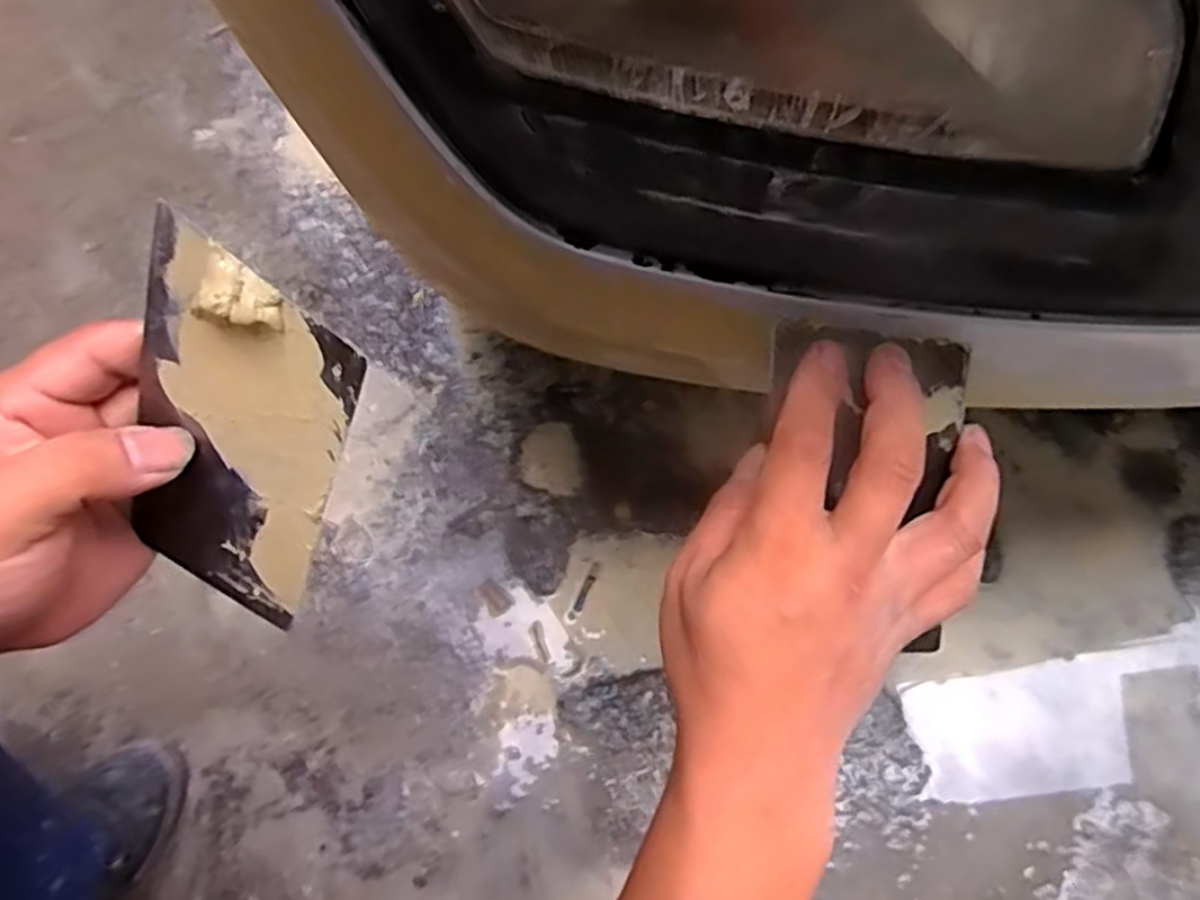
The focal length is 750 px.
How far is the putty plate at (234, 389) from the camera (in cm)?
24.7
